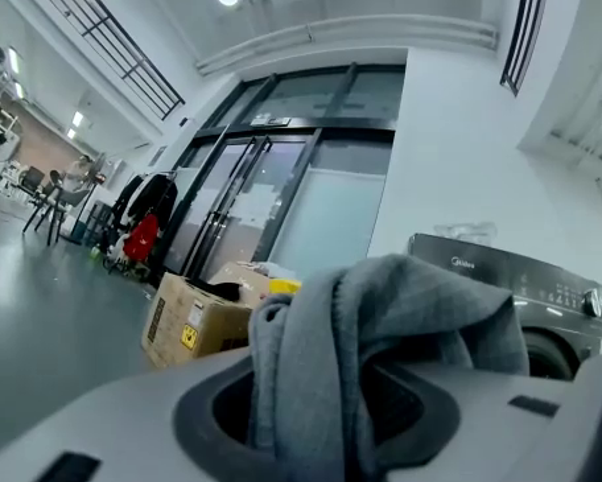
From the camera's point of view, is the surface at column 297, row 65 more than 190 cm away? yes
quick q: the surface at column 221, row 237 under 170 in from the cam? yes
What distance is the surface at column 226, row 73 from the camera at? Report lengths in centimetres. 393.7 cm
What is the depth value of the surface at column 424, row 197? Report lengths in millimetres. 1258 mm
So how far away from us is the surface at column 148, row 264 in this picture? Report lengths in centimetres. 233.3 cm
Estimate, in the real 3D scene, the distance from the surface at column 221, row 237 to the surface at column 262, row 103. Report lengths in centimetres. 292.1 cm
